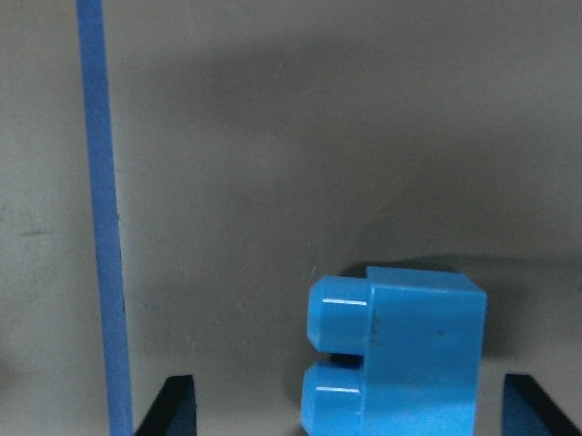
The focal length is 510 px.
gripper to the blue block located at (400, 407) move?? left right up down fwd back
(Unit: cm)
1.6 cm right, 1.1 cm down and 0.7 cm forward
